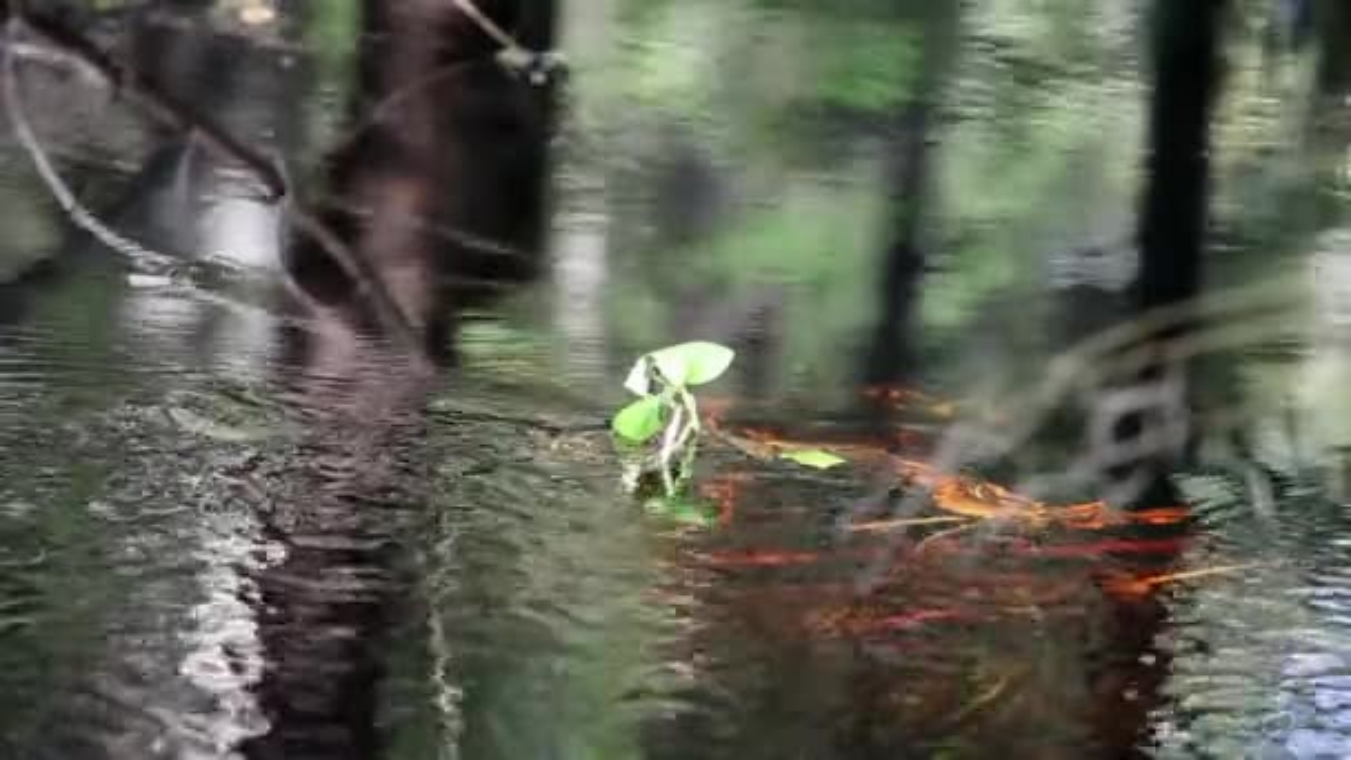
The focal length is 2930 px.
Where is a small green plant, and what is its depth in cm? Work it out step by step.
Location: (676, 425)
Edges: (667, 347), (687, 521)
Apparent span = √((687 - 667)² + (521 - 347)²) = 175 px
Real span ≈ 12.0 cm
Distance = focal length · real span / apparent span = 2930 · 12.0 / 175 = 200.9 cm
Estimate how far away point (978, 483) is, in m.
1.977
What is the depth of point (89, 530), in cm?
179.5
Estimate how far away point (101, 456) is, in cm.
194.6
